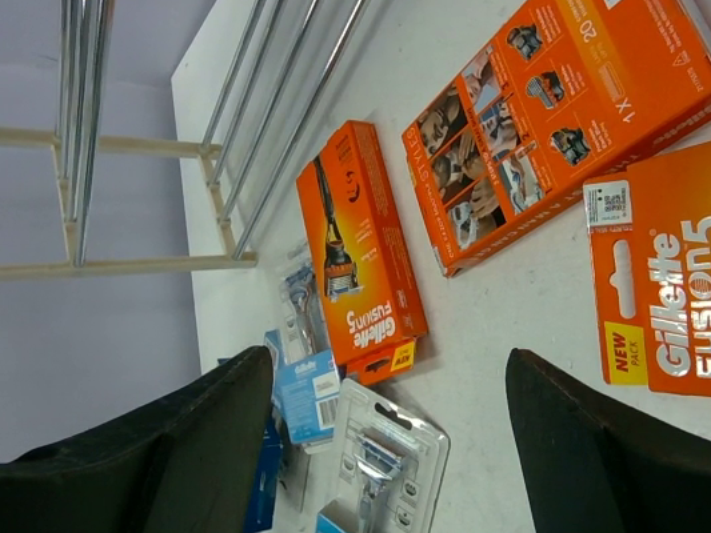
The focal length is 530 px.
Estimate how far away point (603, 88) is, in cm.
23.3
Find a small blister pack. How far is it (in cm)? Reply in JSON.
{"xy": [390, 453], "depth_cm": 38.9}
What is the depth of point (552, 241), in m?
0.290
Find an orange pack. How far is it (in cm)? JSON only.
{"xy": [607, 67], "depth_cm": 23.1}
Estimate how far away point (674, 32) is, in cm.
20.8
